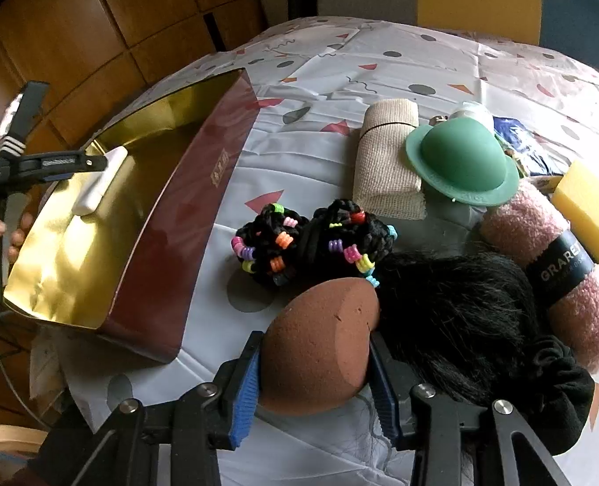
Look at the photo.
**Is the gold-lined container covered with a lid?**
No, it's open.

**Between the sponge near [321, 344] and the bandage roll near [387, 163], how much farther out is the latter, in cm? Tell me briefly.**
Roughly 6.3 cm.

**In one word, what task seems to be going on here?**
Sorting

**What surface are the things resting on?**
They are on a table covered with a white cloth patterned with dots and triangles.

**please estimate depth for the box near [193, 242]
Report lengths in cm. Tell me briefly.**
Roughly 15.8 cm.

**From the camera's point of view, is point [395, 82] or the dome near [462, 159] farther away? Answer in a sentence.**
The farther one is point [395, 82].

